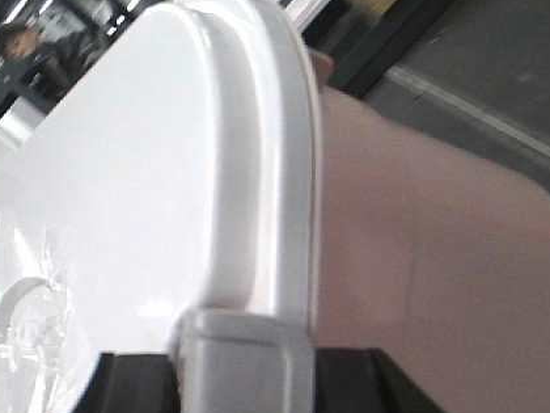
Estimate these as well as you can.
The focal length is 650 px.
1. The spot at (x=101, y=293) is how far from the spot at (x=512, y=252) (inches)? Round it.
4in.
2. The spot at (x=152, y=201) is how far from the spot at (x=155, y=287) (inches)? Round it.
1in.
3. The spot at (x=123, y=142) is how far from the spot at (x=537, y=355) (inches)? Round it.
5in.
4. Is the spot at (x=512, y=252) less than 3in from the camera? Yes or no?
No.
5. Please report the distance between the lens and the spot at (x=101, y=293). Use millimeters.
159mm.
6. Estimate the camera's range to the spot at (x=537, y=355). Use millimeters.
187mm.
